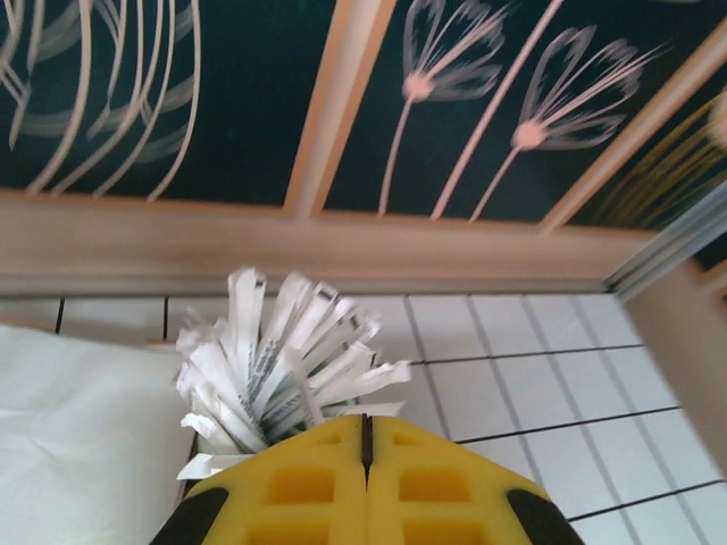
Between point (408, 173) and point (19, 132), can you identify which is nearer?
point (19, 132)

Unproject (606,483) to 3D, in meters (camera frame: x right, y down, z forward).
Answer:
(0.297, 0.253, 0.541)

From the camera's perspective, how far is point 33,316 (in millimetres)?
446

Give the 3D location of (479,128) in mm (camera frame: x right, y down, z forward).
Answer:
(118, -146, 447)

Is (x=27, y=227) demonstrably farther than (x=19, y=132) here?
Yes

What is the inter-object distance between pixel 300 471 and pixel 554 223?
620 mm

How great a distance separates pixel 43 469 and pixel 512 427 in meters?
0.476

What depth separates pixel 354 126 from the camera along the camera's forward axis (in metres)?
0.414

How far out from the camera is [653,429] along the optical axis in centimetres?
61.4

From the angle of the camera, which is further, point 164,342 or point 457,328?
point 457,328

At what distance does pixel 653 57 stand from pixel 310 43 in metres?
0.324

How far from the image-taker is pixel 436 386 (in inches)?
21.50

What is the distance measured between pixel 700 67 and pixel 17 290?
72.6 cm

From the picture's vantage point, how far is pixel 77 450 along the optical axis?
1.169ft

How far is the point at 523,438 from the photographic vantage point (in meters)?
0.540

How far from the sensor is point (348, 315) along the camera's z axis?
0.315m

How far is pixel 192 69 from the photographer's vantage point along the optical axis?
338 millimetres
